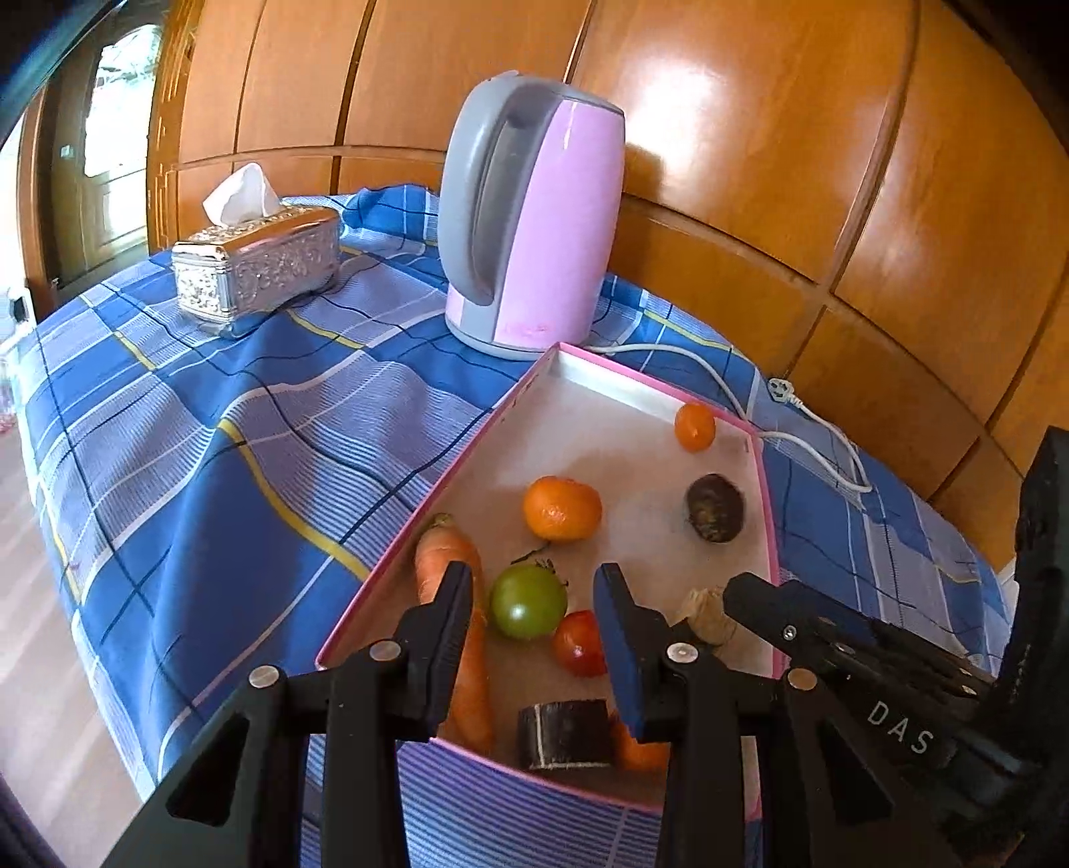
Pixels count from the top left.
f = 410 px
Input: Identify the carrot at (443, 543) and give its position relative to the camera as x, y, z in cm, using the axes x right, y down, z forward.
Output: (-3.7, 3.4, 16.9)
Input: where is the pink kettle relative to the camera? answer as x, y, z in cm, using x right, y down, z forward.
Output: (0.2, -20.8, 24.7)
